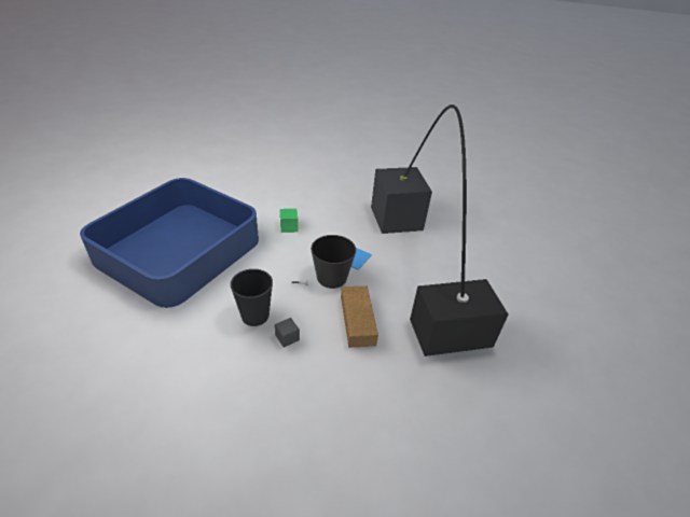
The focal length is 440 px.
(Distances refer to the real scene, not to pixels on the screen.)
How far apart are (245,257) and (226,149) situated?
477 millimetres

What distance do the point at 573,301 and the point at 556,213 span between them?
312 millimetres

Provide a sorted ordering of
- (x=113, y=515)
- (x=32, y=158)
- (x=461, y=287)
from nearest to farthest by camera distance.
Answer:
1. (x=113, y=515)
2. (x=461, y=287)
3. (x=32, y=158)

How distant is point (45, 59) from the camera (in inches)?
66.54

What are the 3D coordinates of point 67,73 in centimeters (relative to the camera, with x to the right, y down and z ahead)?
(-100.5, -66.9, 159.8)

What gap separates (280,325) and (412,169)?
1.602 ft

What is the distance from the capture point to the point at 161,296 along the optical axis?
0.78 m

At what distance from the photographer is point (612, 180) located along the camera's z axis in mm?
1249

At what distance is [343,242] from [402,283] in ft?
0.47

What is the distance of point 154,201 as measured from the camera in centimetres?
96.0

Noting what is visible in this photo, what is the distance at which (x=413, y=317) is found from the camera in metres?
0.79

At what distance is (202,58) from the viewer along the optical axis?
1.81m

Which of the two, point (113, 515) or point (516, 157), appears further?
point (516, 157)

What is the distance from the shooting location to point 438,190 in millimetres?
1154

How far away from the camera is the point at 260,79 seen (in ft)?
5.49

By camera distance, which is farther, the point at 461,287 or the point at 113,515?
the point at 461,287

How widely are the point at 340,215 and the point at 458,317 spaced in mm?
436

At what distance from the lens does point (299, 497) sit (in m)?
0.57

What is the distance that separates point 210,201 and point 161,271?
0.21 m

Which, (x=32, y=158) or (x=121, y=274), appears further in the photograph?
(x=32, y=158)

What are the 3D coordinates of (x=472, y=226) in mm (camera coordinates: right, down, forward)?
(301, -75, 1041)

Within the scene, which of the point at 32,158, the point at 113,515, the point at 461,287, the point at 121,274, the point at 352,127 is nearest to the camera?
the point at 113,515

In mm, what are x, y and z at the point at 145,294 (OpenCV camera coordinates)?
(-362, 65, 799)
